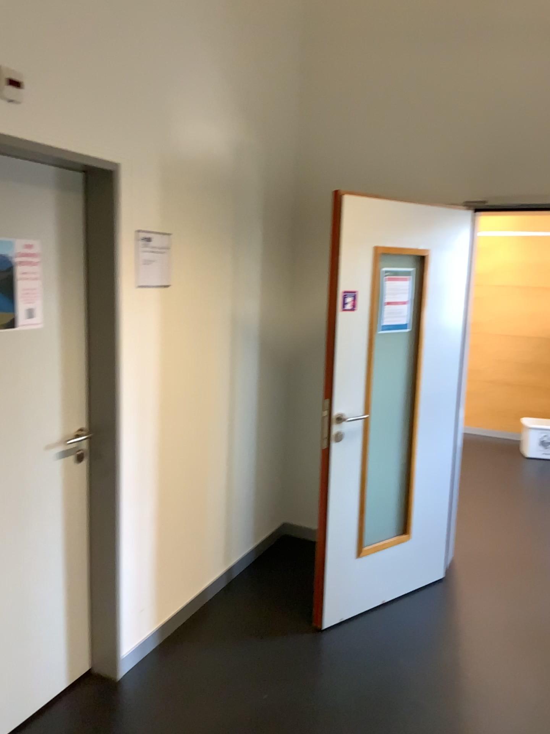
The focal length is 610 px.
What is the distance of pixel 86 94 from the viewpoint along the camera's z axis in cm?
203

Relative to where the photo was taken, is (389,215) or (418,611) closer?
(389,215)

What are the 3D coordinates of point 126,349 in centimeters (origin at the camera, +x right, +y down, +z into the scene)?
(-57, -4, 236)

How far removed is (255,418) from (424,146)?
1.74 meters

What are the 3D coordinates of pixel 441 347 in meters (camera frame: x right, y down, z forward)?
(0.85, -0.06, 3.11)

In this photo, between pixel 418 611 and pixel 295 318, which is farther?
pixel 295 318

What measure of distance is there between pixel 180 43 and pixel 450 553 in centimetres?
295

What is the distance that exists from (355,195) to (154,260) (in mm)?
1165

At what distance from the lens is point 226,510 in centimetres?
323

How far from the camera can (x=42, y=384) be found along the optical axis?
2152mm

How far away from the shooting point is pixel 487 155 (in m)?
3.13

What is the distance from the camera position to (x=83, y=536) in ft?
7.95

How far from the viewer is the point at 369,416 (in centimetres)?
294

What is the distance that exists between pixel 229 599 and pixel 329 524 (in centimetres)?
70

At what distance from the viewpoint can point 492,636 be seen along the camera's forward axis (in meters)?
2.85

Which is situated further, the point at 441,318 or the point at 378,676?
the point at 441,318

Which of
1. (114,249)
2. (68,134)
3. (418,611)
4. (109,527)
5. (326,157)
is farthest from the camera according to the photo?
(326,157)

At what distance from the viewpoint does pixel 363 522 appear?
9.95ft

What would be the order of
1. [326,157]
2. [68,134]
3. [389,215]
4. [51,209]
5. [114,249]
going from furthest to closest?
[326,157] → [389,215] → [114,249] → [51,209] → [68,134]

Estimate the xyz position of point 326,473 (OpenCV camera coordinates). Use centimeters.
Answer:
(24, 52, 281)

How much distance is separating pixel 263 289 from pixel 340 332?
839 millimetres

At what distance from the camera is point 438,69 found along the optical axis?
3.18 metres

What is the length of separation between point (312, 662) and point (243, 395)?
1331 millimetres
